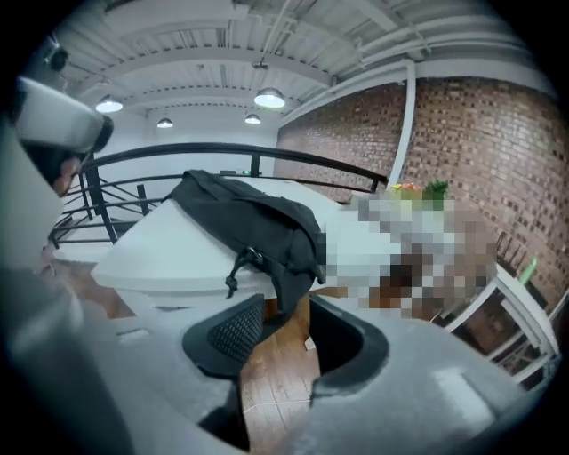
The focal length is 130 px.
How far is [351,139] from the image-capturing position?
6.053 feet

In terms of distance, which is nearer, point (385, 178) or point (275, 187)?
point (275, 187)

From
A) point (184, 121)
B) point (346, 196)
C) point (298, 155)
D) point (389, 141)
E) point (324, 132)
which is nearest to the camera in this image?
point (298, 155)

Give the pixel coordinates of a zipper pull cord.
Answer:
[236, 267]

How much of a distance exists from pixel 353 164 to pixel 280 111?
4.754 metres

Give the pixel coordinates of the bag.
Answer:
[249,222]

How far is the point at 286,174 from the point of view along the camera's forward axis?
4549mm

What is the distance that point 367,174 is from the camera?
1.297m

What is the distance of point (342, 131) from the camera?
199.2 cm

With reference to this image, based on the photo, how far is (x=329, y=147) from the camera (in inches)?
93.89

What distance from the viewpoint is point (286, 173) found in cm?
454.2

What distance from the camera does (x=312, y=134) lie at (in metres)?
2.869

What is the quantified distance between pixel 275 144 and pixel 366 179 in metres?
4.916

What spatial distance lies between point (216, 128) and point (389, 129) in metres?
5.518

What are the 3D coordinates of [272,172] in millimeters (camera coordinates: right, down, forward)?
(-621, -2574, 5954)

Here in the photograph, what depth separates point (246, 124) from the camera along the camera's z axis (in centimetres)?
441.8

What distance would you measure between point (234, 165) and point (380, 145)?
5.234m

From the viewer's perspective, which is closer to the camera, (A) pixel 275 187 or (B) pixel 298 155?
(A) pixel 275 187

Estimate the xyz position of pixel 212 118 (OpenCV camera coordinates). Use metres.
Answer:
(-2.755, -4.097, 3.812)
